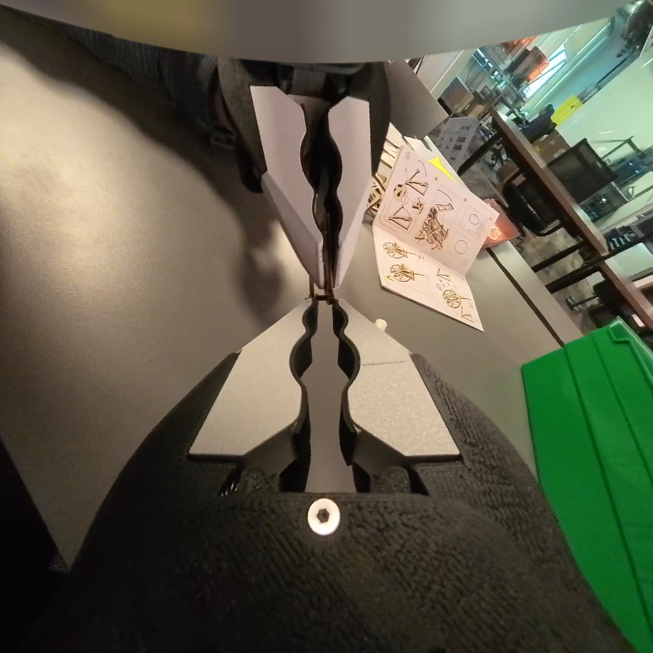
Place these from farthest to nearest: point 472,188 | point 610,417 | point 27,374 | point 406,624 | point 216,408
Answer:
point 472,188 → point 610,417 → point 27,374 → point 216,408 → point 406,624

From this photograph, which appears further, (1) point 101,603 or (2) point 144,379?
(2) point 144,379

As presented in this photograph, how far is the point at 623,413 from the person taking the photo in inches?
8.83

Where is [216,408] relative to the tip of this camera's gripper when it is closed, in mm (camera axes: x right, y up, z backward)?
(-30, -36, 77)

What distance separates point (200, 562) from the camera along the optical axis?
45 mm

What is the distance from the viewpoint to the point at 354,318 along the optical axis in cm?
11.5

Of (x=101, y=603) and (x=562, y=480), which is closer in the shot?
(x=101, y=603)

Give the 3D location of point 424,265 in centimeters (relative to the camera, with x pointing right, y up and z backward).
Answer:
(11.7, 7.2, -32.4)

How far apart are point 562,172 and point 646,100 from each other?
4.307m

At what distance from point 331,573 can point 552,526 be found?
0.043 m

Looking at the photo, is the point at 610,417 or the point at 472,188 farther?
the point at 472,188

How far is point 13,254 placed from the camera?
0.119 m

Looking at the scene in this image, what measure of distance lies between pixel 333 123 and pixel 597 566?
1.080 feet

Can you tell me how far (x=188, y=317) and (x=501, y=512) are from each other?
0.150 meters

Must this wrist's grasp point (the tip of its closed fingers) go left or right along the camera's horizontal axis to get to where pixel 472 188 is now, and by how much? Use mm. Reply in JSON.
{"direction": "right", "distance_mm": 1906}

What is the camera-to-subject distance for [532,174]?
206.9 cm

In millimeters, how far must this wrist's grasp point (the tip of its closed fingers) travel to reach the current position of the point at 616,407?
269

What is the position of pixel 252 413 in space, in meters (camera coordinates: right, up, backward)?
(-0.020, -0.024, -0.075)

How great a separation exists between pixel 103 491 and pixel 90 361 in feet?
0.172

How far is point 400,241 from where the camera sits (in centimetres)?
32.0

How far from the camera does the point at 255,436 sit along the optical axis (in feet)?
0.225

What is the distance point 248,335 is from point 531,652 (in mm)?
151

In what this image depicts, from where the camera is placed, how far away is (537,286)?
55.0cm

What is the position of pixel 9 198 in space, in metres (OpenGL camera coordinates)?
(-0.148, 0.060, -0.128)

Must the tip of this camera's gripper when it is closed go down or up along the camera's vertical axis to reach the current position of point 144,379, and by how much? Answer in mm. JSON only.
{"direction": "down", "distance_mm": 38}

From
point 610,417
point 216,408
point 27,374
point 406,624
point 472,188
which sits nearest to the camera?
point 406,624

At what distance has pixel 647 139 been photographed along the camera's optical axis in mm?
4646
